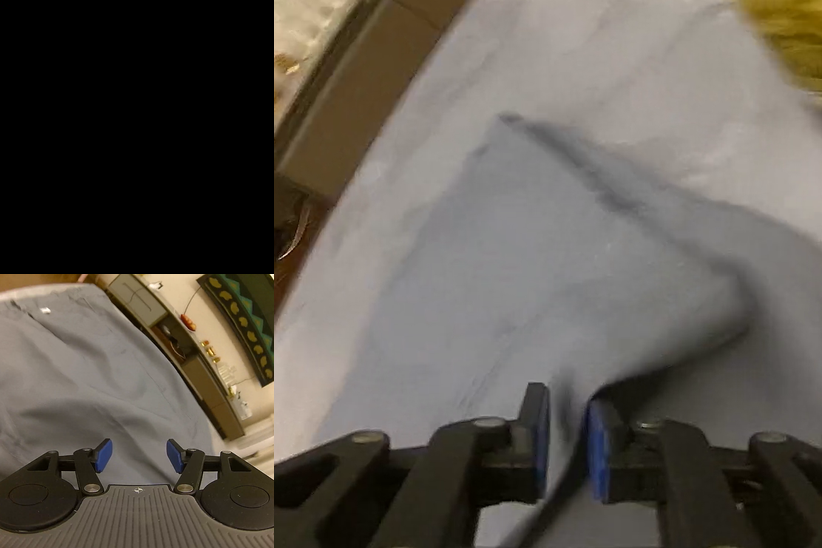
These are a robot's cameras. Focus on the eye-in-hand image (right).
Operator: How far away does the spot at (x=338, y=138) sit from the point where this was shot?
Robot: 1.58 metres
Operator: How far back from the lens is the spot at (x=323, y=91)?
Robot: 1.50 metres
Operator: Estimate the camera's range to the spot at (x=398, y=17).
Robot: 1.51 metres
